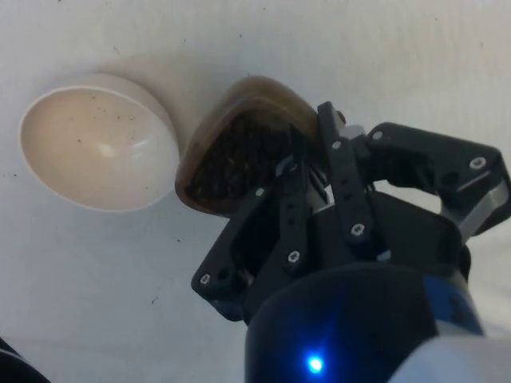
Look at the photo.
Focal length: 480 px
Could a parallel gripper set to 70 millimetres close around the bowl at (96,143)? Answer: nope
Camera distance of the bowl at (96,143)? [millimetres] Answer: 420 millimetres
